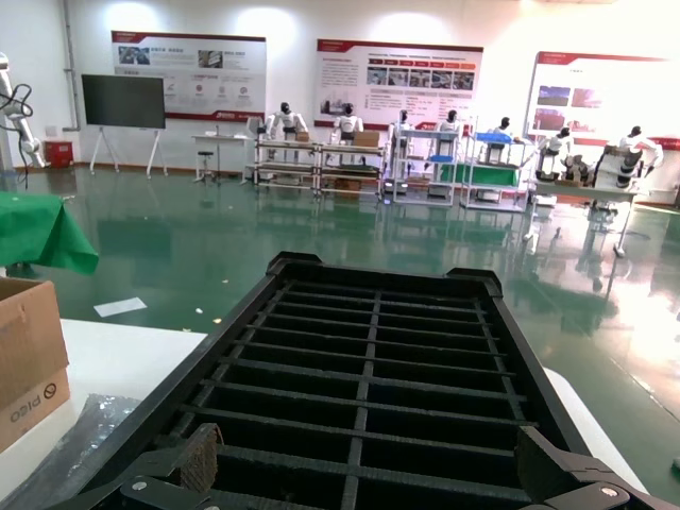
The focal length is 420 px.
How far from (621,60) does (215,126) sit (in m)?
5.927

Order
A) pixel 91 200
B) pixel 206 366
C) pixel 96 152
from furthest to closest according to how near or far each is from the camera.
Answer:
pixel 96 152 → pixel 91 200 → pixel 206 366

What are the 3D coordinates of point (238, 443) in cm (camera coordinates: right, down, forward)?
(-8.5, 15.2, 33.9)

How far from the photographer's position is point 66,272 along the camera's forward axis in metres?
2.933

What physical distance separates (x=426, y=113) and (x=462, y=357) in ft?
20.374

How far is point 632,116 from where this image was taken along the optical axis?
5.658m

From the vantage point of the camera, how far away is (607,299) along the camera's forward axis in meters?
3.144

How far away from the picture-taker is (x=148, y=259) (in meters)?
3.311

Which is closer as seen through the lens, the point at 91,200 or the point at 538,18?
the point at 91,200

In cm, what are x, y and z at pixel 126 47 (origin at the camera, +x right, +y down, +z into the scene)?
(-335.3, -328.0, 641.5)

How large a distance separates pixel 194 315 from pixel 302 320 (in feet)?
6.930

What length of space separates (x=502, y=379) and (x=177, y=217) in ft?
15.556

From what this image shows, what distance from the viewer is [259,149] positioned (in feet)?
21.026

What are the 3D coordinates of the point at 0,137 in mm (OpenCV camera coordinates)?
(-4238, -1490, 5104)

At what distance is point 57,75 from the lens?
6.412 m

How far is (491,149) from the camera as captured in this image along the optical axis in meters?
5.717

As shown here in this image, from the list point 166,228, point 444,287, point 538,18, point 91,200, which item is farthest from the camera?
point 538,18

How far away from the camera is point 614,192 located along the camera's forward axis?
384.2 cm

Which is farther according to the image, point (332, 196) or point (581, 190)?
point (332, 196)

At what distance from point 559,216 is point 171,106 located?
20.143 ft

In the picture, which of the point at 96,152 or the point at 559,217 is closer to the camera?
the point at 559,217

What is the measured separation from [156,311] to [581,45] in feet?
20.608

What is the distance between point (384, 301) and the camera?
58.9 cm
